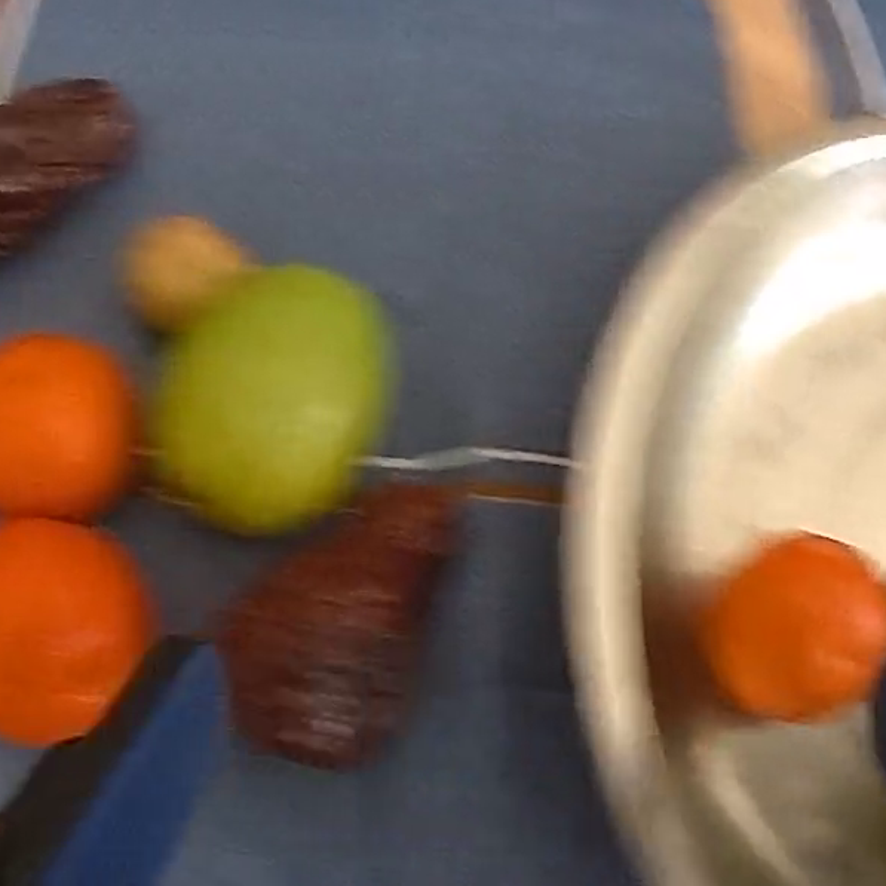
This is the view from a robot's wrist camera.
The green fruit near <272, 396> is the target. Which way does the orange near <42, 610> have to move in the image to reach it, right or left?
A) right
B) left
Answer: A
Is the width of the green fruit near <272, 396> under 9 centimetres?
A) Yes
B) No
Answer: A
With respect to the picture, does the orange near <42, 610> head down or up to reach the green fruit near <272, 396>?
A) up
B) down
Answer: A
